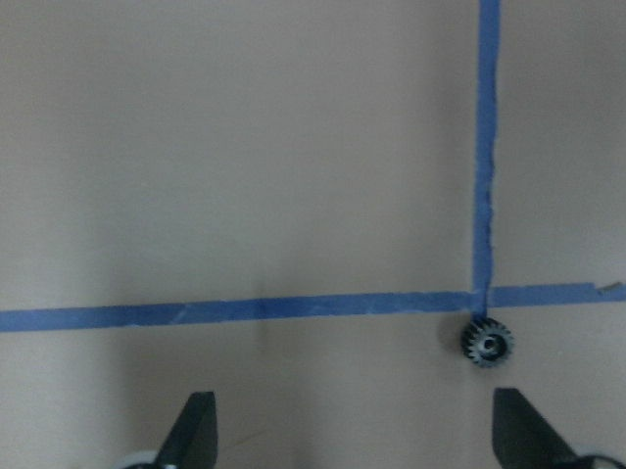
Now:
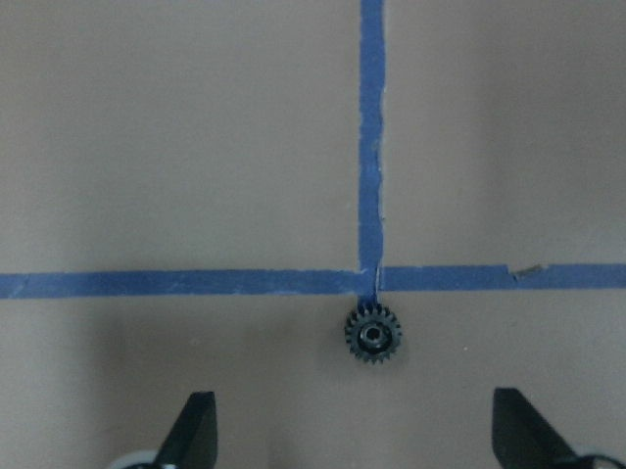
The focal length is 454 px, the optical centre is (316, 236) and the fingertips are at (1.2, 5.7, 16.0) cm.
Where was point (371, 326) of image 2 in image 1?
[488, 337]
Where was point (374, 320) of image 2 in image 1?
[491, 332]
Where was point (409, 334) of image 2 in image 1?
[516, 343]
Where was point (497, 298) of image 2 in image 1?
[586, 310]
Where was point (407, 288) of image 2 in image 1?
[511, 304]
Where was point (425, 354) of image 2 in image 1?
[530, 359]
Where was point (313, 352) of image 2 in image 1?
[436, 361]
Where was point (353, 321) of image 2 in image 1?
[474, 334]
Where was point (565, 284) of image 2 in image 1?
out of view
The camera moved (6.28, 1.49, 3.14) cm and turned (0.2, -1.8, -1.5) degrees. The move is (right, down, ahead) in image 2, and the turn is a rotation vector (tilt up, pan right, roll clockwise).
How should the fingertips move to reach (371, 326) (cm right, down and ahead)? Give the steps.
In image 1: (488, 337)
Lens distortion: small
Corrected for the turn = (488, 337) rotated by (-0.2, 1.8, 1.5) degrees = (502, 345)
Parallax in x = 502 - 371 = 131 px
Pixels from centre = 502 - 316 = 186 px
Depth = (focal length * move right - pixels from centre * move ahead) / parallax = (454 * 6.28 - 186 * 3.14) / 131 = (2851.12 - 584.04) / 131 = 2267.08 / 131 = 17.3 cm
Right of the camera = (x - centre x) * depth / focal length = (371 - 316) * 17.3 / 454 = 2.1 cm
Down from the camera = (y - centre y) * depth / focal length = (326 - 236) * 17.3 / 454 = 3.4 cm
From the fingertips = (right, down, depth) - fingertips = (2.1, 3.4, 17.3) - (1.2, 5.7, 16.0) = (0.9, -2.3, 1.3) cm
Would closing now pinch that exact spot? no
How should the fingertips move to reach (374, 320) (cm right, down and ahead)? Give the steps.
In image 1: (491, 332)
Lens distortion: small
Corrected for the turn = (491, 332) rotated by (-0.2, 1.8, 1.5) degrees = (505, 340)
Parallax in x = 505 - 374 = 131 px
Pixels from centre = 505 - 316 = 189 px
Depth = (focal length * move right - pixels from centre * move ahead) / parallax = (454 * 6.28 - 189 * 3.14) / 131 = (2851.12 - 593.46) / 131 = 2257.66 / 131 = 17.2 cm
Right of the camera = (x - centre x) * depth / focal length = (374 - 316) * 17.2 / 454 = 2.2 cm
Down from the camera = (y - centre y) * depth / focal length = (320 - 236) * 17.2 / 454 = 3.2 cm
From the fingertips = (right, down, depth) - fingertips = (2.2, 3.2, 17.2) - (1.2, 5.7, 16.0) = (1.0, -2.5, 1.2) cm
Would closing now pinch that exact spot? no
